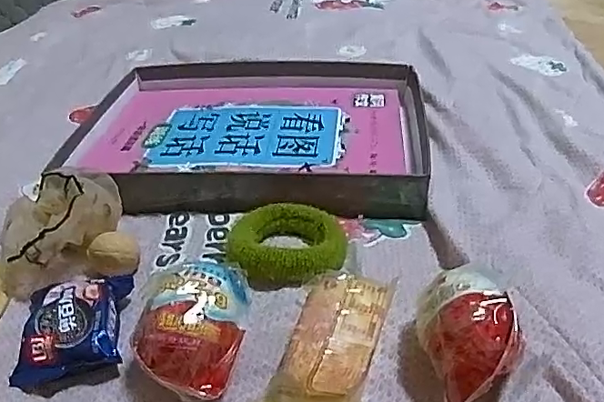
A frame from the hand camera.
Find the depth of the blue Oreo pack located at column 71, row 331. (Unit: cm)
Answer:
Its depth is about 28.9 centimeters.
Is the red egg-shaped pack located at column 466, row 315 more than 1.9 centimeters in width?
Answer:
Yes
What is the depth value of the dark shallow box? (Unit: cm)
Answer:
Maybe 39.1 centimeters.
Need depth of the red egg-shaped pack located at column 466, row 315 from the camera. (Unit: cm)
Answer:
About 25.2 centimeters from the camera.
